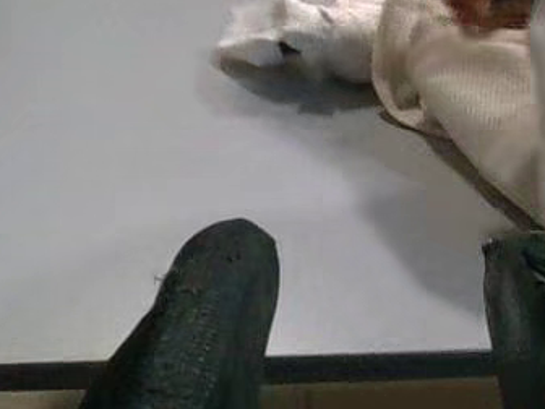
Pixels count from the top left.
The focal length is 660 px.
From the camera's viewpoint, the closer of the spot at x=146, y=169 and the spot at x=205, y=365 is the spot at x=205, y=365.
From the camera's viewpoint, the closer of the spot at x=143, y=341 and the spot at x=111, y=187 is the spot at x=143, y=341.
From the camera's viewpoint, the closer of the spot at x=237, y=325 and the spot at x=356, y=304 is the spot at x=237, y=325.
